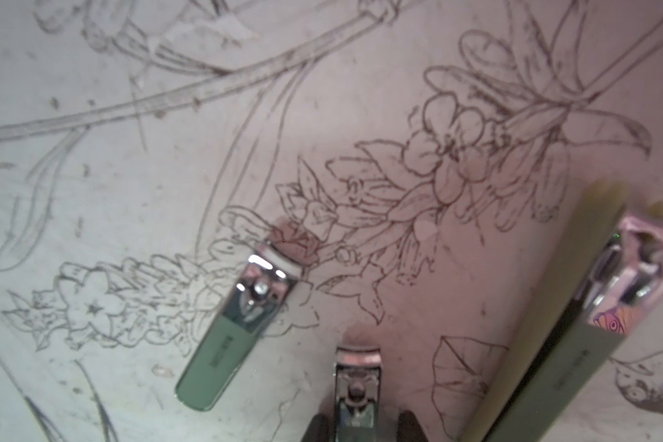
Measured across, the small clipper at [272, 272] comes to 1 centimetre.
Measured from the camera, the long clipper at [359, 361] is 8 centimetres away.
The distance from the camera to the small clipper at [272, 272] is 7 centimetres.
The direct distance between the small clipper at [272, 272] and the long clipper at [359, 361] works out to 3 centimetres.
